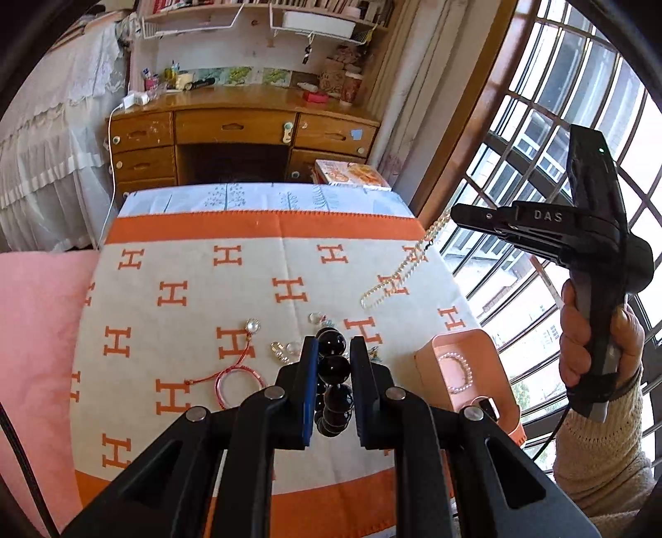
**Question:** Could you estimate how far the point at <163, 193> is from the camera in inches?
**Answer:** Roughly 17.2 inches

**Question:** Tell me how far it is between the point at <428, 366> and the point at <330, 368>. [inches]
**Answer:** Roughly 9.7 inches

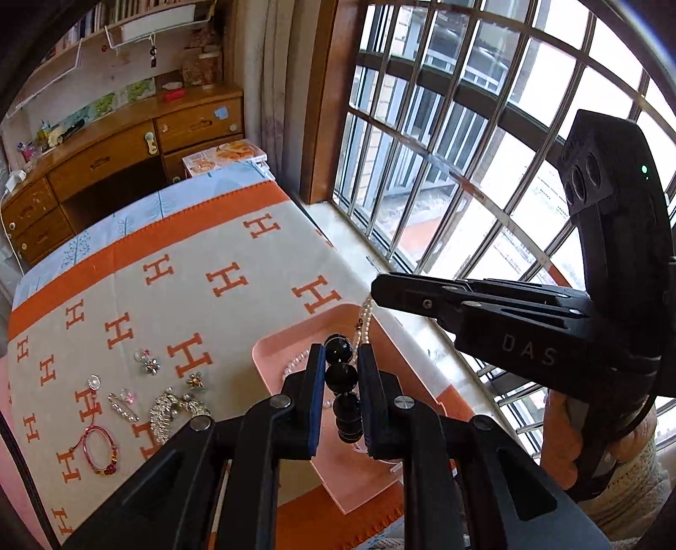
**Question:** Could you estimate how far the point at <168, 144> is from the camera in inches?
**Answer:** Roughly 27.4 inches

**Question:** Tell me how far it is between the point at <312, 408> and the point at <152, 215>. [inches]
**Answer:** Roughly 18.7 inches

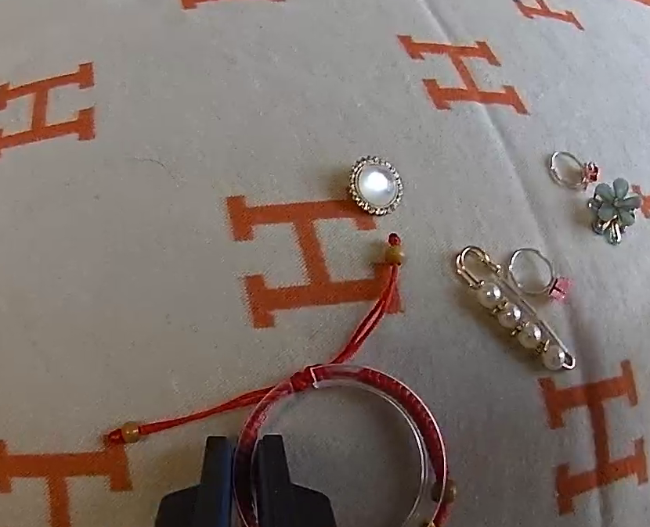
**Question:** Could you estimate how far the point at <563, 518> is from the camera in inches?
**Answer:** Roughly 5.0 inches

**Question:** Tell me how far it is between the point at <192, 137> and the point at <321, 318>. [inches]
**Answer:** Roughly 3.0 inches

